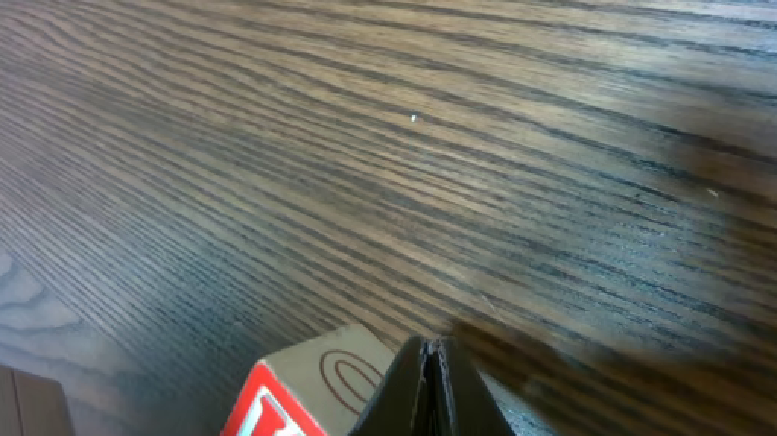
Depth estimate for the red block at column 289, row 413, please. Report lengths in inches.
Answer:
3.5 inches.
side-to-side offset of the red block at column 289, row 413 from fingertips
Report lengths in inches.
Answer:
Left 1.0 inches.
